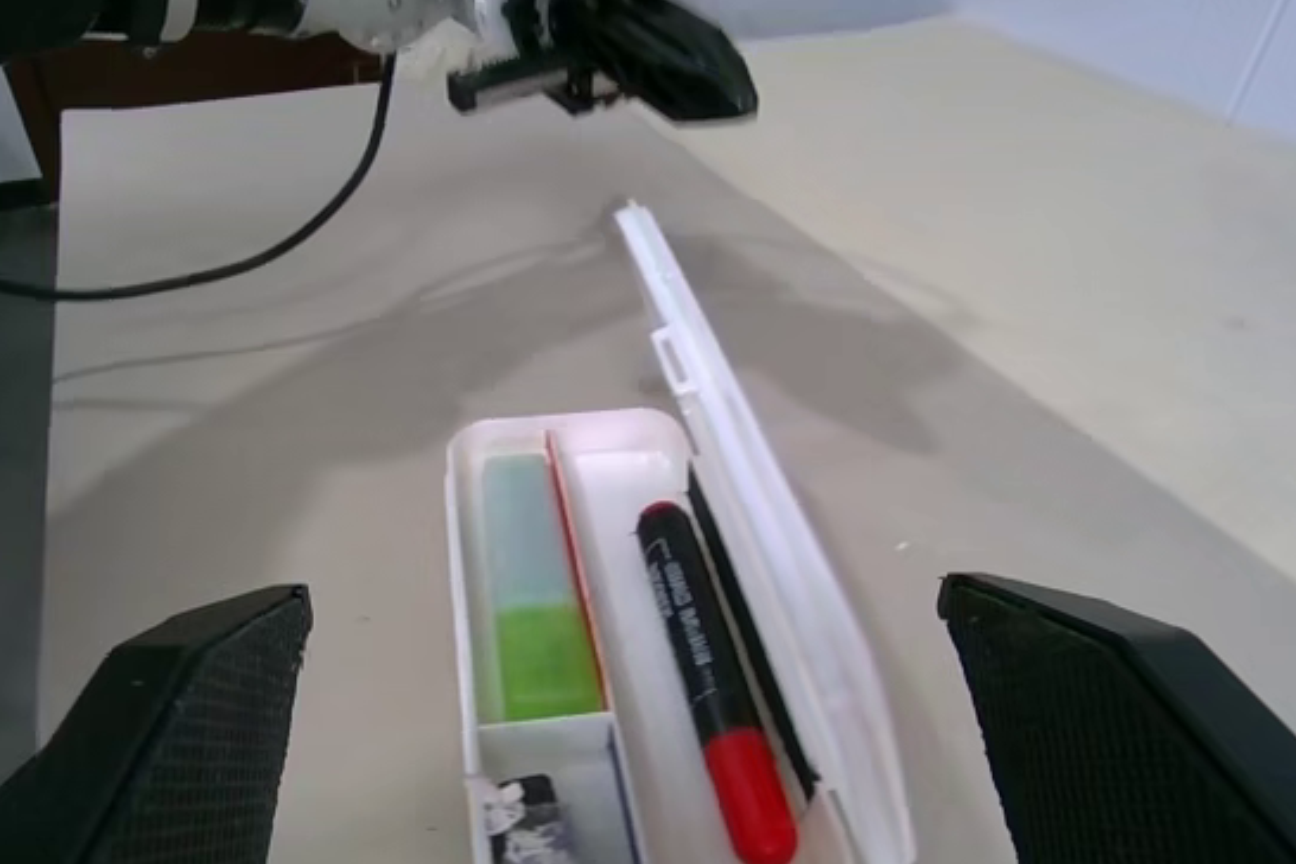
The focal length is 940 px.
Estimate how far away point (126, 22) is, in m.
0.284
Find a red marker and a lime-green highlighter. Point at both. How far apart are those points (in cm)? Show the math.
Red marker: at (739, 756), depth ≈ 23.1 cm
Lime-green highlighter: at (549, 670), depth ≈ 26.0 cm
Difference across the image ≈ 5.0 cm
Depth difference = 26.0 - 23.1 = 2.9 cm
Distance = √(difference across the image² + depth difference²) = √(5.0² + 2.9²) = 5.8 cm
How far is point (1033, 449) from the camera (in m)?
0.370
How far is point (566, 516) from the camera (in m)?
0.320
